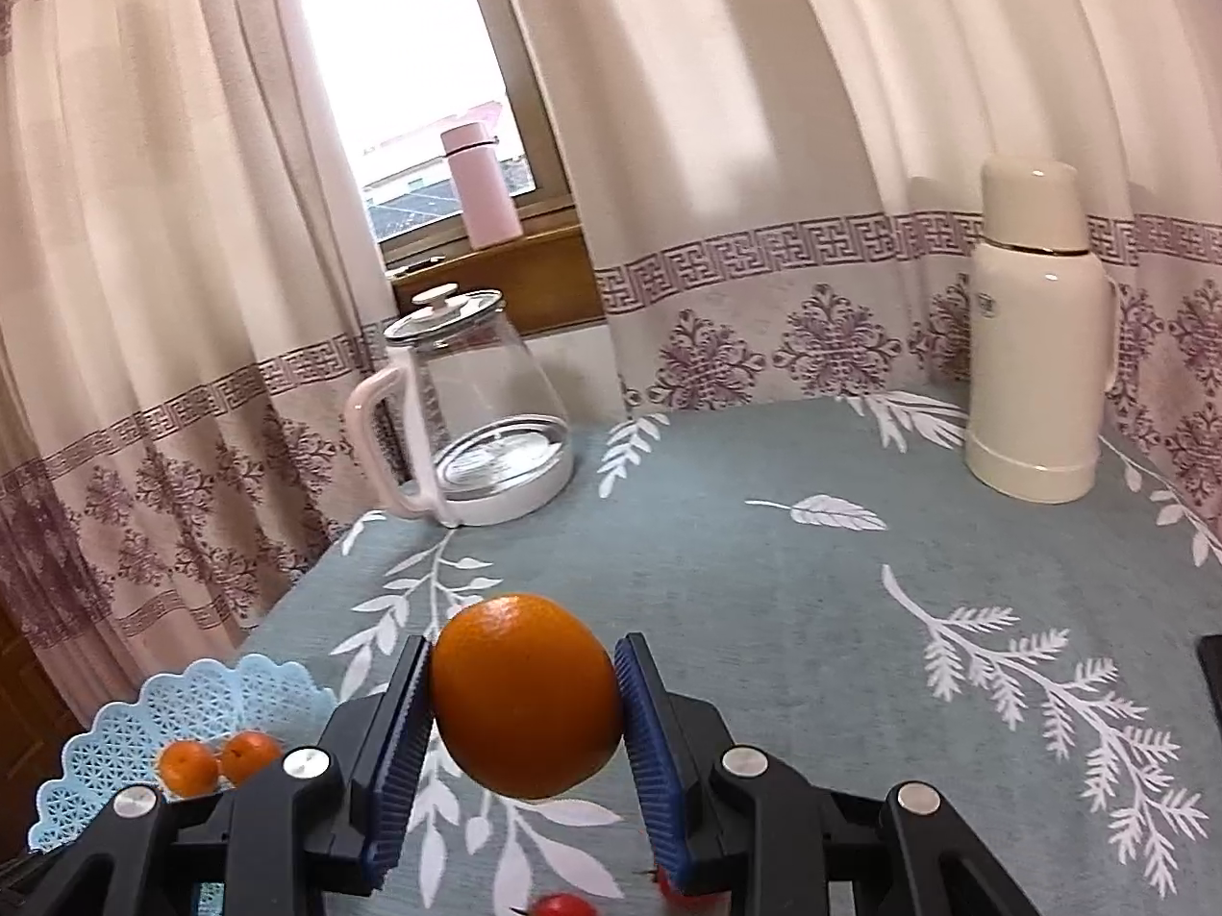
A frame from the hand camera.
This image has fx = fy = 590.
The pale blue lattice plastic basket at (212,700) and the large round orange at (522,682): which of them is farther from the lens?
the pale blue lattice plastic basket
